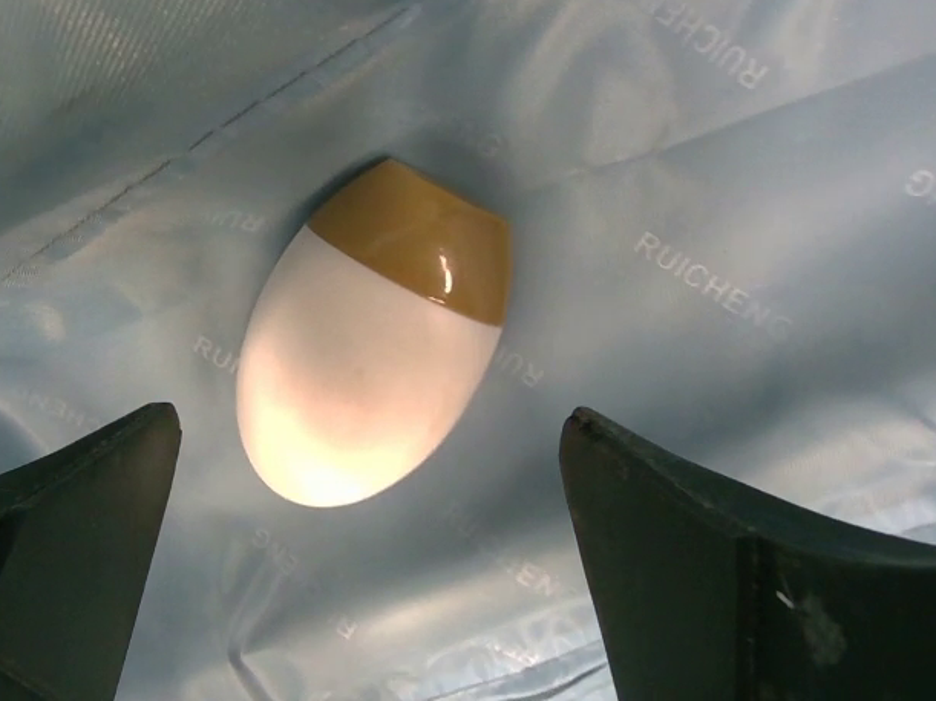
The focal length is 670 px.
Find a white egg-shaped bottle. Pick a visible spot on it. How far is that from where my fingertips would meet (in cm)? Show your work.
Where the fingertips would meet: pixel (363, 422), depth: about 14.9 cm
White egg-shaped bottle: pixel (377, 317), depth: about 16.4 cm
Forward = object depth - fingertip depth = 16.4 - 14.9 = 1.5 cm
Right of the fingertips: about 0.3 cm
Down from the fingertips: about -2.4 cm
Total distance = sqrt(forward^2 + right^2 + down^2) = sqrt(1.5^2 + 0.3^2 + (-2.4)^2) = 2.8 cm
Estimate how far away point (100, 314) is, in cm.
19.0
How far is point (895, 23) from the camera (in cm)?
14.7
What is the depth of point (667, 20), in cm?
14.9
